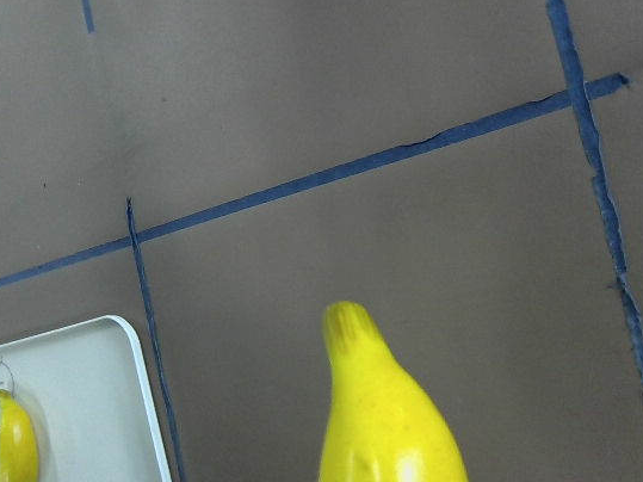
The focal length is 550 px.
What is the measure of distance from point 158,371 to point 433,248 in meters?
0.304

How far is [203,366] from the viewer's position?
495 mm

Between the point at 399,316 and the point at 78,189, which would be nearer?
the point at 399,316

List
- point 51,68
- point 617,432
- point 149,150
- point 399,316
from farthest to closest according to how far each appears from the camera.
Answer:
1. point 51,68
2. point 149,150
3. point 399,316
4. point 617,432

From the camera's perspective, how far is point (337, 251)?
408 millimetres

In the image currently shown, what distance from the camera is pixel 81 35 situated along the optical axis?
54.9 cm

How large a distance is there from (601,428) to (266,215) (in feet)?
0.898

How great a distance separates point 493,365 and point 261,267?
19.5 centimetres

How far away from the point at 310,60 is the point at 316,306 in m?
0.184

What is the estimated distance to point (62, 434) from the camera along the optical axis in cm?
62.0

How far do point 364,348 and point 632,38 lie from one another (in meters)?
0.254

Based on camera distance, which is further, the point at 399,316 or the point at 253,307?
the point at 253,307

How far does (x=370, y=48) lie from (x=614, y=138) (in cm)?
16.9

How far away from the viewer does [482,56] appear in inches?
13.27

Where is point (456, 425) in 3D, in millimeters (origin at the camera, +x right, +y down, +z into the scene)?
(90, 123, 368)

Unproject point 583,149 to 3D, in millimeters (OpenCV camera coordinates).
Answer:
(150, -52, 311)

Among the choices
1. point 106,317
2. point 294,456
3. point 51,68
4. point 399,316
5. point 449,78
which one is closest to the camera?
point 449,78

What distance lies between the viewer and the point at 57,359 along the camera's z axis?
0.614 meters

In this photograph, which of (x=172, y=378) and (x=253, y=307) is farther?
(x=172, y=378)

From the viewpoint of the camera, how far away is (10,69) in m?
0.622

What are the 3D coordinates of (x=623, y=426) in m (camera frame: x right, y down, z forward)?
(0.172, 0.106, 0.312)

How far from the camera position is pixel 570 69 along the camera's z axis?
1.019 feet

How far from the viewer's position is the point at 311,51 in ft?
1.328
